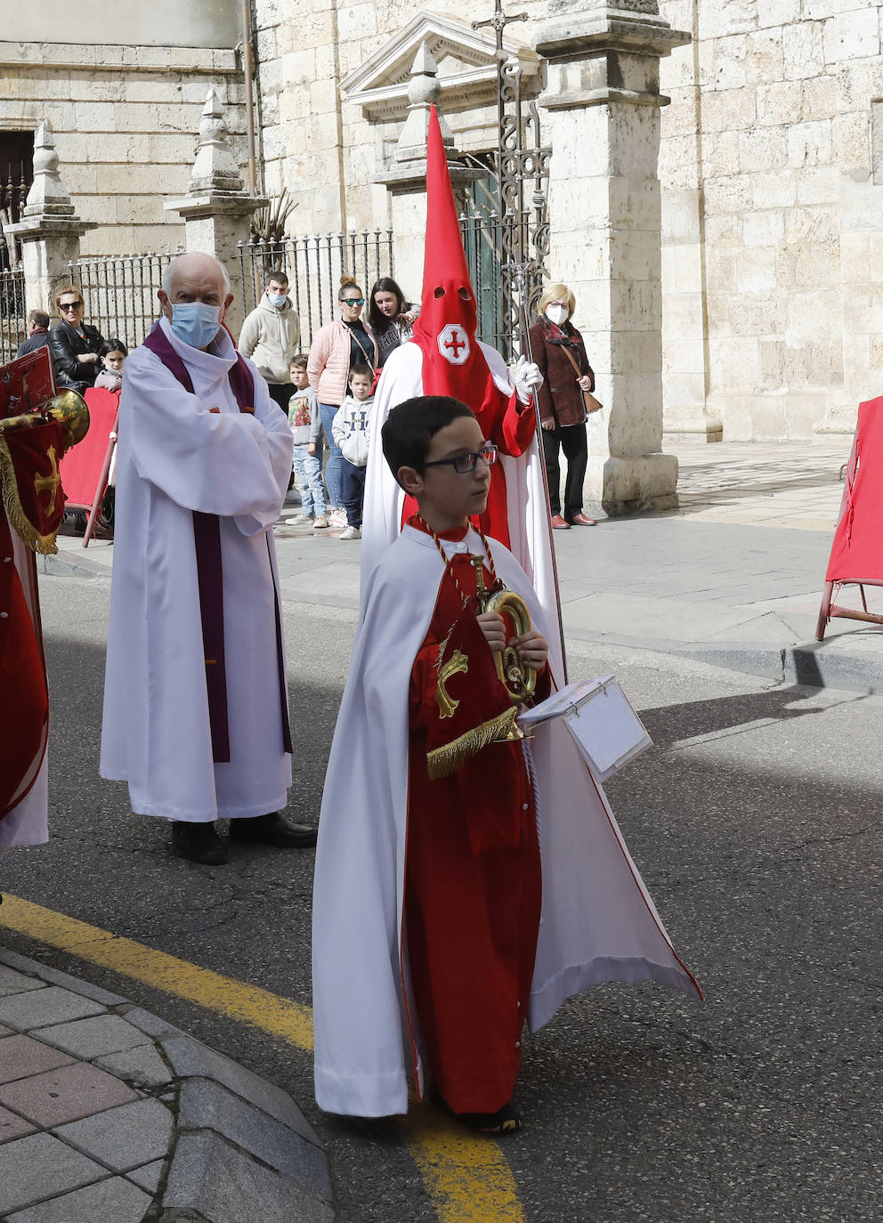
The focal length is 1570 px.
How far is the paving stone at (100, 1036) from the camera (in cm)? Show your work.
Endpoints: (36, 1034), (149, 1043)
True size ≈ 23.0 cm
Size in the image = sqrt((149 - 36)^2 + (1043 - 1034)^2) = 113 px
Depth = focal length * true size / size in the image = 1570 * 23.0 / 113 = 319.6 cm
